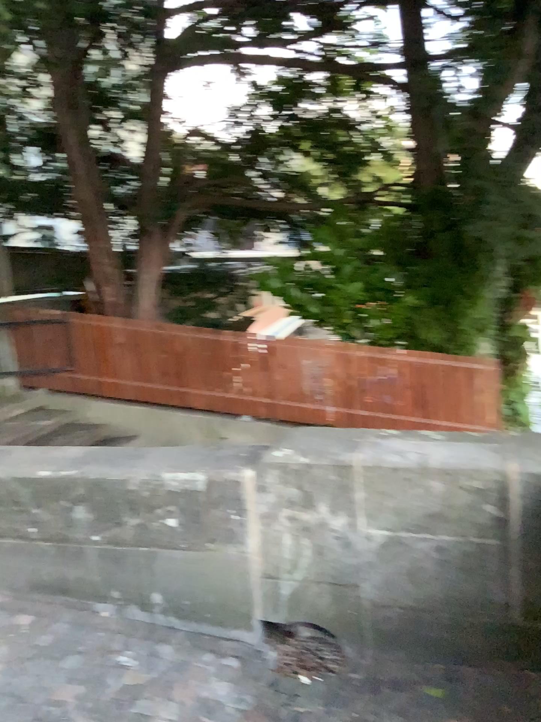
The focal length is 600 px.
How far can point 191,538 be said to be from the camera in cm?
258

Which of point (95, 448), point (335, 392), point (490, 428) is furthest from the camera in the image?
point (95, 448)

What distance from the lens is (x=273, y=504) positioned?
2.45 m

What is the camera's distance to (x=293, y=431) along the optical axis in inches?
108

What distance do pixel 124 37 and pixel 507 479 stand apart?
3523 millimetres

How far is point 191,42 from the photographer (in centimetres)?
369

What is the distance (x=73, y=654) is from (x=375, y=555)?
129cm

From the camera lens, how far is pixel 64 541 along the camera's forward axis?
2.79 meters

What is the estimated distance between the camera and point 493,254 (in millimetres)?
3570

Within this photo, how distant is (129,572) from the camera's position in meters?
2.69

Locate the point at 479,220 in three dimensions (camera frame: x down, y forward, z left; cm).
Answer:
(-84, 378, -132)

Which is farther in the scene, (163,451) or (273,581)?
(163,451)

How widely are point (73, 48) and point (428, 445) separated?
3119 mm

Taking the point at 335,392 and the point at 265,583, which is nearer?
the point at 265,583

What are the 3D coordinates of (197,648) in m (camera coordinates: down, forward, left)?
(1.23, 2.49, 0.30)

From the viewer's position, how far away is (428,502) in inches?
88.0

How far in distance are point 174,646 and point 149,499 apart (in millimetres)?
610

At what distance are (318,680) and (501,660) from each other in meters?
0.68

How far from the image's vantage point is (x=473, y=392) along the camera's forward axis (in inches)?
101

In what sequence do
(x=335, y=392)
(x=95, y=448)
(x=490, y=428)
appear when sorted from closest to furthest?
(x=490, y=428) → (x=335, y=392) → (x=95, y=448)

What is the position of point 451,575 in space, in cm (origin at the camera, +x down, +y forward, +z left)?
(83, 224, -68)

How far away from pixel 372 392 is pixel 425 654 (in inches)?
42.0

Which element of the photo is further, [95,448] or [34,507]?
[95,448]
